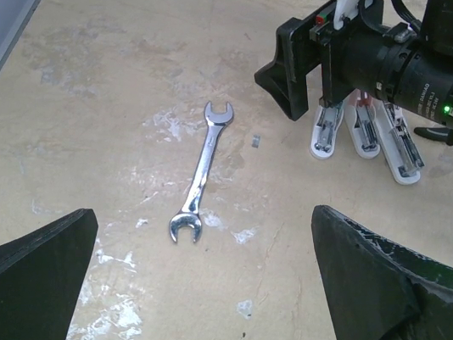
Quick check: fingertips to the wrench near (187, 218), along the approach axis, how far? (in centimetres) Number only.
12.2
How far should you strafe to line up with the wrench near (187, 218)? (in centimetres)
left 3.0
